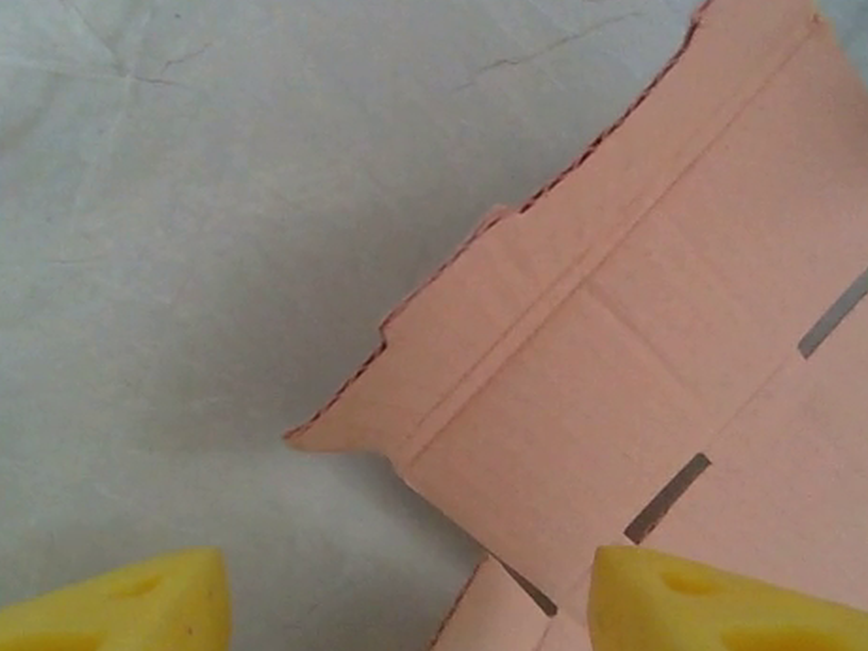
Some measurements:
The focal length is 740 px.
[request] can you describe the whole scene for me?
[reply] a piece of cardboard with creases, slots and a ragged edge lies across the right side of the view. under it is a pale greyish surface with some wrinkles. two yellow gripper fingers poke in from the bottom corners.
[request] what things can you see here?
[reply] a flattened piece of cardboard, a pale wrinkled cloth-like surface and two yellow gripper fingers.
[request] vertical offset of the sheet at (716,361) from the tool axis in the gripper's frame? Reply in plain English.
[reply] That's 0.9 centimeters up, gripper frame.
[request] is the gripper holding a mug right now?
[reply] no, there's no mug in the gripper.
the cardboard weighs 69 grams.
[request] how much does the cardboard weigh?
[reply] 69 grams
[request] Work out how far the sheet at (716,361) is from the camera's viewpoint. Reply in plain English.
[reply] That's 12.6 centimeters.
